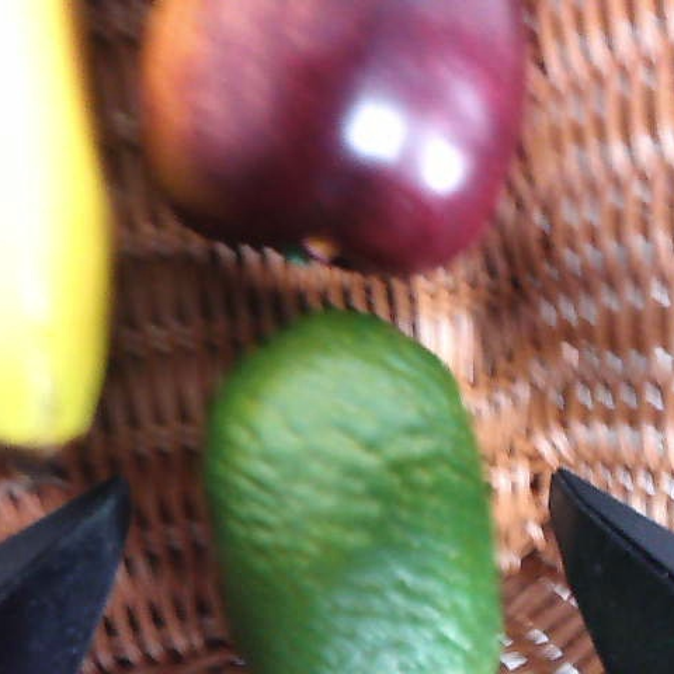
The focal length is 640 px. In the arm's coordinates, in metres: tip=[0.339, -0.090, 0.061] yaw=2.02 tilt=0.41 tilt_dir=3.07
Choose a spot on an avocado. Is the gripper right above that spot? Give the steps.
Avocado: at (353, 521)
Going straight down, the gripper lands at: (347, 490)
Gap right in the picture ≈ -0.004 m
Gap up in the picture ≈ 0.000 m
Picture right, in the arm's axes = (cos(yaw), sin(yaw)) = (cos(2.02), sin(2.02)) = (-0.434, 0.901)
Picture up, in the arm's axes = (-sin(yaw), cos(yaw)) = (-0.901, -0.434)
Move = gap right × picture right + gap up × picture up = -0.004 × (-0.434, 0.901) + 0.000 × (-0.901, -0.434) = (0.002, -0.004) m
Goal = tip + move = (0.339, -0.090) + (0.002, -0.004) = (0.341, -0.094) m
Length of the move = √(0.002² + (-0.004)²) = 0.004 m
Lined up (within 0.02 m)? 0.004 < 0.02, so yes
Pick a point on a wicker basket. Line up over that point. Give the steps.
Wicker basket: at (612, 281)
Going straight down, the gripper lands at: (347, 490)
Gap right in the picture ≈ 0.058 m
Gap up in the picture ≈ 0.041 m
Picture right, in the arm's axes = (cos(yaw), sin(yaw)) = (cos(2.02), sin(2.02)) = (-0.434, 0.901)
Picture up, in the arm's axes = (-sin(yaw), cos(yaw)) = (-0.901, -0.434)
Move = gap right × picture right + gap up × picture up = 0.058 × (-0.434, 0.901) + 0.041 × (-0.901, -0.434) = (-0.062, 0.034) m
Goal = tip + move = (0.339, -0.090) + (-0.062, 0.034) = (0.277, -0.056) m
Length of the move = √((-0.062)² + 0.034²) = 0.071 m
Already lined up (within 0.02 m)? 0.071 ≥ 0.02, so no
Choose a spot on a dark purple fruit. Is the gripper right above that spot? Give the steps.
Dark purple fruit: at (346, 127)
Going straight down, the gripper lands at: (347, 490)
Gap right in the picture ≈ -0.006 m
Gap up in the picture ≈ 0.061 m
Picture right, in the arm's axes = (cos(yaw), sin(yaw)) = (cos(2.02), sin(2.02)) = (-0.434, 0.901)
Picture up, in the arm's axes = (-sin(yaw), cos(yaw)) = (-0.901, -0.434)
Move = gap right × picture right + gap up × picture up = -0.006 × (-0.434, 0.901) + 0.061 × (-0.901, -0.434) = (-0.052, -0.032) m
Goal = tip + move = (0.339, -0.090) + (-0.052, -0.032) = (0.287, -0.122) m
Length of the move = √((-0.052)² + (-0.032)²) = 0.061 m
Lined up (within 0.02 m)? 0.061 ≥ 0.02, so no
